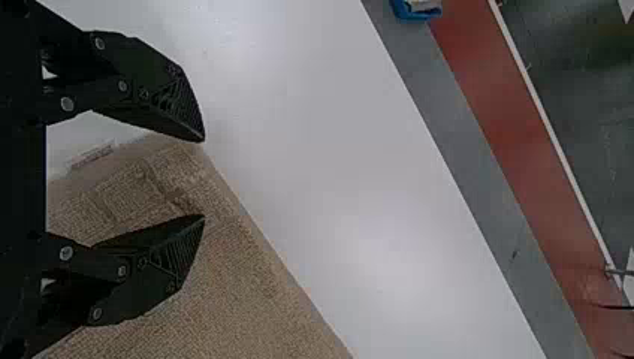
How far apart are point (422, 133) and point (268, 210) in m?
0.19

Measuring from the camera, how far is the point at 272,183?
0.769 ft

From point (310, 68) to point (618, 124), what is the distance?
4.70 metres

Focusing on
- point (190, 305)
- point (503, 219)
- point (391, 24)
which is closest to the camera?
point (190, 305)

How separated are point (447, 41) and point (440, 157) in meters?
1.86

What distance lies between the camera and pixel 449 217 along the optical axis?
0.34 metres

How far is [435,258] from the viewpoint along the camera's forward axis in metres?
0.32

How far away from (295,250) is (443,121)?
1.69m

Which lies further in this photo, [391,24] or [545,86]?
[545,86]

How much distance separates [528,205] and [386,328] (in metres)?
2.28

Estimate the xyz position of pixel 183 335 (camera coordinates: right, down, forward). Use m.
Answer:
(-0.077, 0.090, 0.184)

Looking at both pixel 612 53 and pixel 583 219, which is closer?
pixel 583 219

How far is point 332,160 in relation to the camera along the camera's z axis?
267 millimetres

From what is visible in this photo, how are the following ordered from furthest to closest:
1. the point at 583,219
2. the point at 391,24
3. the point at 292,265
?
the point at 583,219, the point at 391,24, the point at 292,265

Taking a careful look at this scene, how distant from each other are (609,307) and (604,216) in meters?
0.80

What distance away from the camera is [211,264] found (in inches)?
7.83

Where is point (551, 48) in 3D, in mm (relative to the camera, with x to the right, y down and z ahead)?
(2061, -1143, 2823)

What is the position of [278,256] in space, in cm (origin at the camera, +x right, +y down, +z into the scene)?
(-2.7, 5.4, 22.5)

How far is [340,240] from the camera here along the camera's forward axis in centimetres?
25.9

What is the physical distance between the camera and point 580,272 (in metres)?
2.40

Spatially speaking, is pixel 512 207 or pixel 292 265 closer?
pixel 292 265

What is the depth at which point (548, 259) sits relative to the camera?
2151 millimetres

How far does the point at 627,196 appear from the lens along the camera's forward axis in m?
3.30
